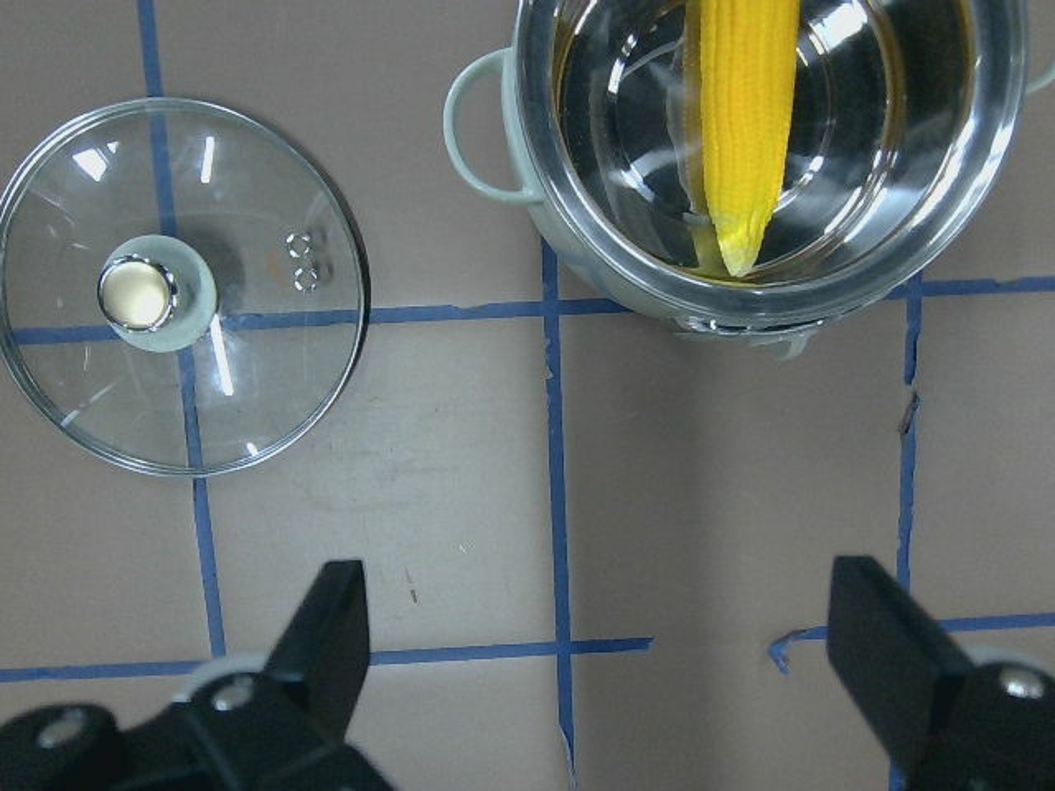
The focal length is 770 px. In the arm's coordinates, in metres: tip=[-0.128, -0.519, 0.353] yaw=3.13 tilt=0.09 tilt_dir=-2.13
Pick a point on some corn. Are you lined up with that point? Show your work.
Corn: pixel (737, 40)
Spot straight below the gripper: (546, 381)
Gap right in the image ≈ 0.098 m
Gap up in the image ≈ 0.184 m
Image right, in the arm's axes = (cos(yaw), sin(yaw)) = (cos(3.13), sin(3.13)) = (-1.000, 0.012)
Image up, in the arm's axes = (-sin(yaw), cos(yaw)) = (-0.012, -1.000)
Move = gap right · image right + gap up · image up = 0.098 · (-1.000, 0.012) + 0.184 · (-0.012, -1.000) = (-0.100, -0.183) m
New position = tip + move = (-0.128, -0.519) + (-0.100, -0.183) = (-0.228, -0.702) m
Distance to move = √((-0.100)² + (-0.183)²) = 0.209 m
Lined up (within 0.02 m)? 0.209 ≥ 0.02, so no
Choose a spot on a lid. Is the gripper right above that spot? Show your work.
Lid: pixel (185, 287)
Spot straight below the gripper: (546, 381)
Gap right in the image ≈ -0.213 m
Gap up in the image ≈ 0.066 m
Image right, in the arm's axes = (cos(yaw), sin(yaw)) = (cos(3.13), sin(3.13)) = (-1.000, 0.012)
Image up, in the arm's axes = (-sin(yaw), cos(yaw)) = (-0.012, -1.000)
Move = gap right · image right + gap up · image up = -0.213 · (-1.000, 0.012) + 0.066 · (-0.012, -1.000) = (0.212, -0.069) m
New position = tip + move = (-0.128, -0.519) + (0.212, -0.069) = (0.084, -0.588) m
Distance to move = √(0.212² + (-0.069)²) = 0.223 m
Lined up (within 0.02 m)? 0.223 ≥ 0.02, so no
